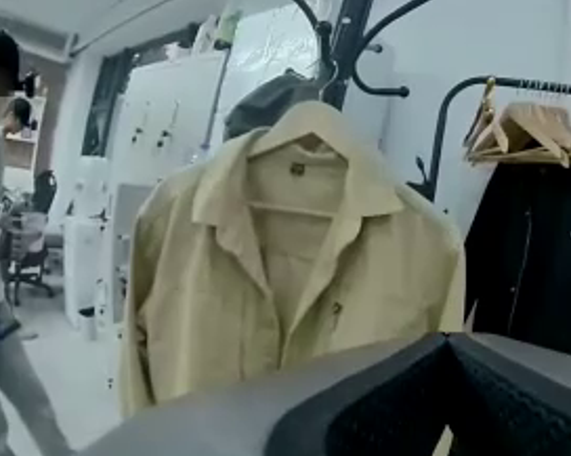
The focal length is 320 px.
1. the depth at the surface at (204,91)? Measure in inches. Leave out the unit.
44.2
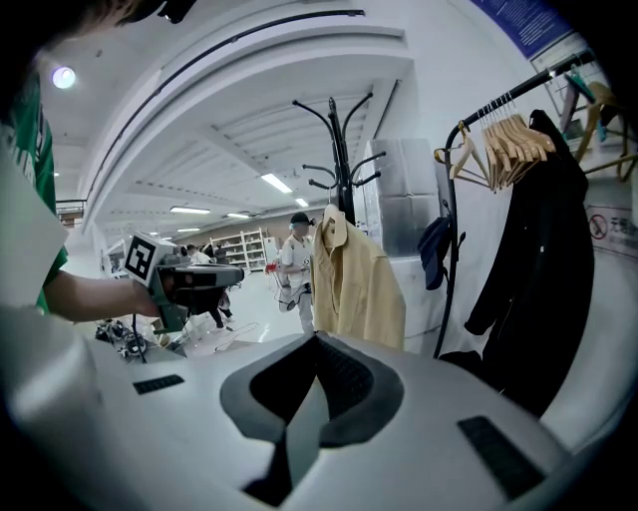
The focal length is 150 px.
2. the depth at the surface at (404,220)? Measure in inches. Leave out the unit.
28.9
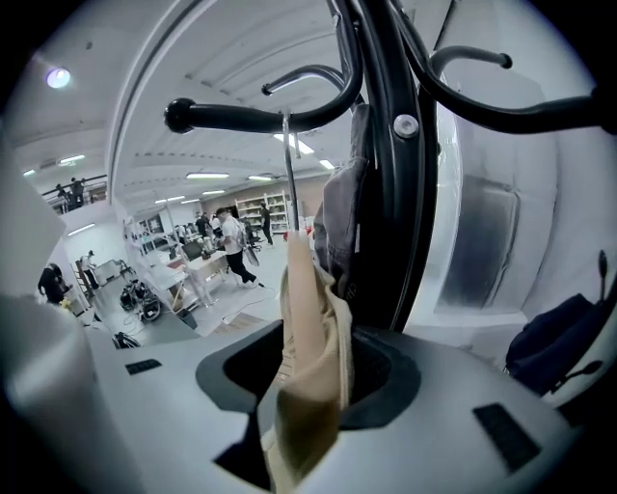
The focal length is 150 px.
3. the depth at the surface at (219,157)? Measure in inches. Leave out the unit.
114.0
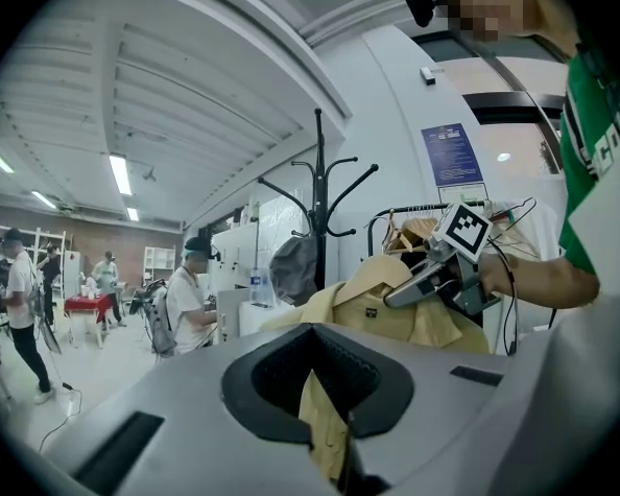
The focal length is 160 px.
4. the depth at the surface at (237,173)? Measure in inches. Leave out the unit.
88.5
